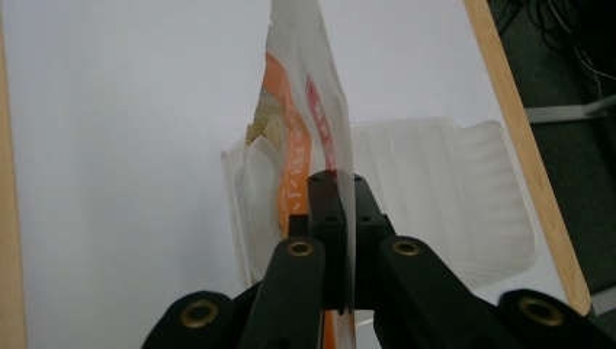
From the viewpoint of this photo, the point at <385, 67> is 37 centimetres away.
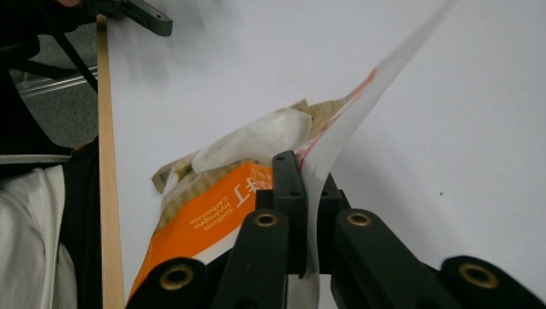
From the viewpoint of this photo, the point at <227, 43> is 31 centimetres away.
